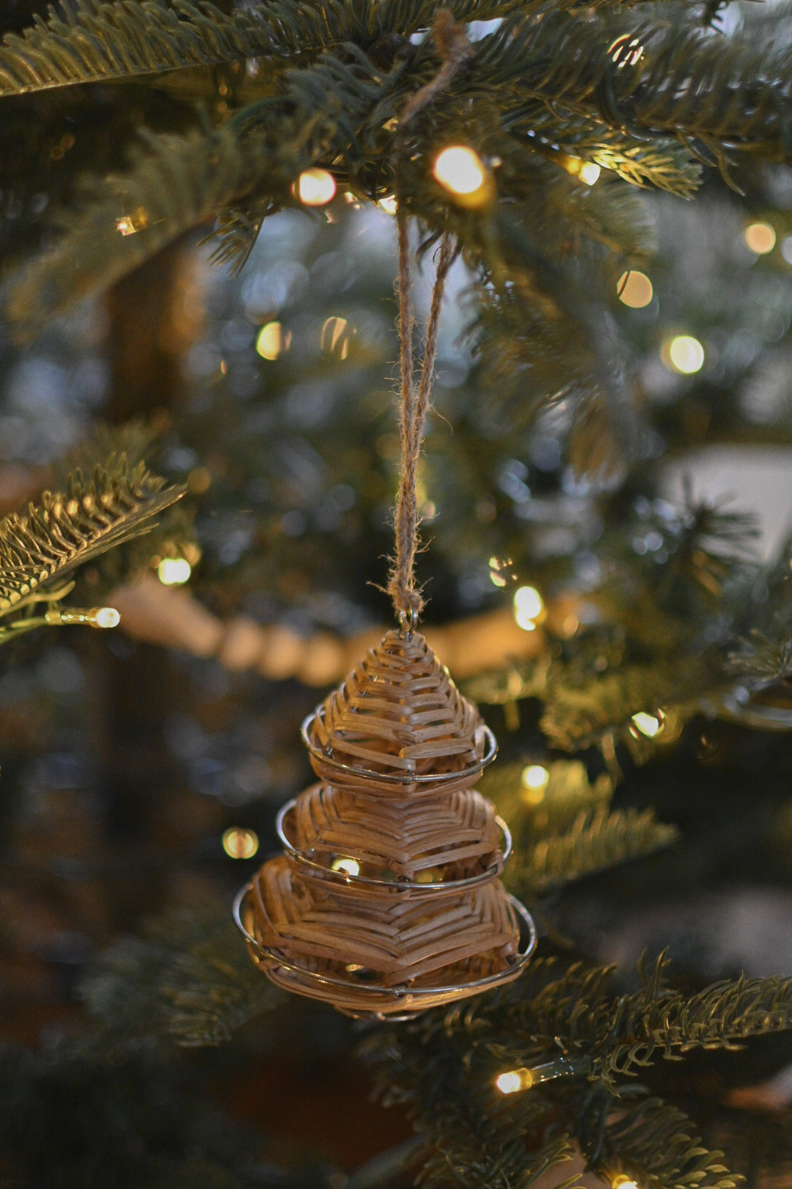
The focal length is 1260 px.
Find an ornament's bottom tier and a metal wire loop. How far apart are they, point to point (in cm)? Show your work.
Ornament's bottom tier: pixel (380, 941), depth ≈ 33.0 cm
Metal wire loop: pixel (392, 884), depth ≈ 32.6 cm
Gap in the image plane ≈ 1.6 cm
Depth gap = 33.0 − 32.6 = 0.4 cm
Total distance = √(gap in the image plane² + depth gap²) = √(1.6² + 0.4²) = 1.6 cm
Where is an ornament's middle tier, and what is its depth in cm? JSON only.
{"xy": [393, 835], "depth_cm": 33.2}
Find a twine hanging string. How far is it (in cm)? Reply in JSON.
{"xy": [416, 398], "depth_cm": 34.8}
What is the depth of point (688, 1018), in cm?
33.8
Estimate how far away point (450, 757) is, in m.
0.344
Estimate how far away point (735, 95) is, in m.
0.281
